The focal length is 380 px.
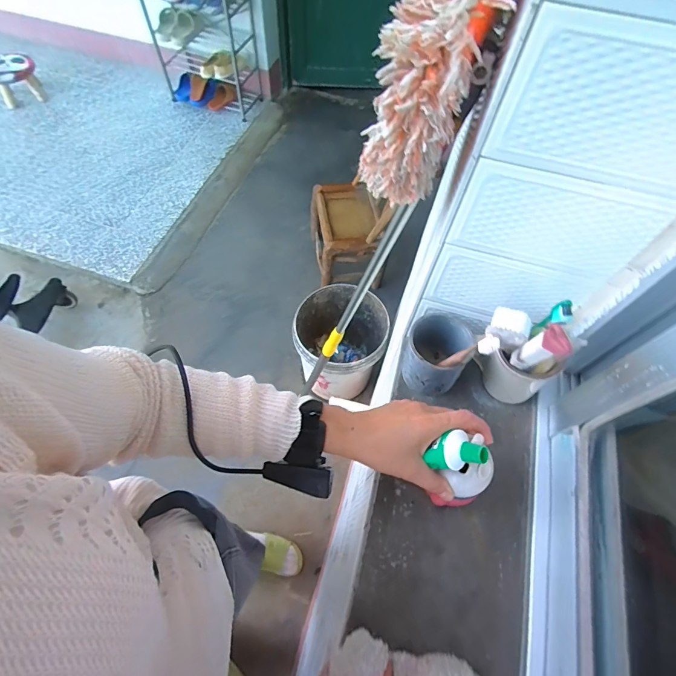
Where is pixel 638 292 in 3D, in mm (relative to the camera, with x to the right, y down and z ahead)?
(284, -43, 359)

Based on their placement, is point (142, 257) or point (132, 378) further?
point (142, 257)

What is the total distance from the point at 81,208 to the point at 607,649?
8.330ft

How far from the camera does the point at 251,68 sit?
7.080ft

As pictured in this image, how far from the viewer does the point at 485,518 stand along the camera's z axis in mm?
452

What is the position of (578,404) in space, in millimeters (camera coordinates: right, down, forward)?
(276, 76, 438)

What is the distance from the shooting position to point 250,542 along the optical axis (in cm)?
86.4

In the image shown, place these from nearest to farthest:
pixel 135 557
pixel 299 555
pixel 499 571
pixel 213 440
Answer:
pixel 135 557 → pixel 213 440 → pixel 499 571 → pixel 299 555

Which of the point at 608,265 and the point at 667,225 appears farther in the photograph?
the point at 608,265

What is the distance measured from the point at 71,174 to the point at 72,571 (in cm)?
269.4

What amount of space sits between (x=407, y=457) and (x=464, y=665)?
20.8 centimetres

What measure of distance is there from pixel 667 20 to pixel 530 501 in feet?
1.469

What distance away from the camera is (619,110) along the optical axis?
10.14 inches

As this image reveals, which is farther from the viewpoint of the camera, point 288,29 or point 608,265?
point 288,29

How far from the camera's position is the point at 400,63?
285mm

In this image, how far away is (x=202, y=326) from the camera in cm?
169.8

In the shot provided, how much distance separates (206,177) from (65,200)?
2.503 feet

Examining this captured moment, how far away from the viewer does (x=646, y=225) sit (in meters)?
0.325

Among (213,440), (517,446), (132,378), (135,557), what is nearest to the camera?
(135,557)

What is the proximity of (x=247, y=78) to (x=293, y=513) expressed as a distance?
2.339 m

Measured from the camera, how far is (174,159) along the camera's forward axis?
2258mm

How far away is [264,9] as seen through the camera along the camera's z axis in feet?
5.337

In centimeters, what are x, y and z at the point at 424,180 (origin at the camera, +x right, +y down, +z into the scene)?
(8.1, -14.7, 35.5)
